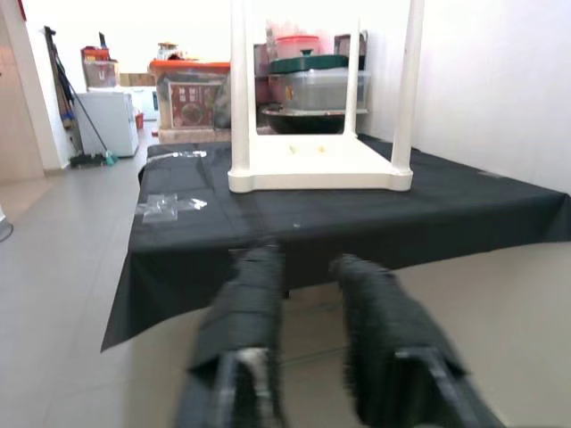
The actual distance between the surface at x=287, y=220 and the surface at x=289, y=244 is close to 5.9 centimetres.
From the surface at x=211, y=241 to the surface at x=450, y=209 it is 40.6 centimetres.
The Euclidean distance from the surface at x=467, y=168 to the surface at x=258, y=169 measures 53.1 centimetres.
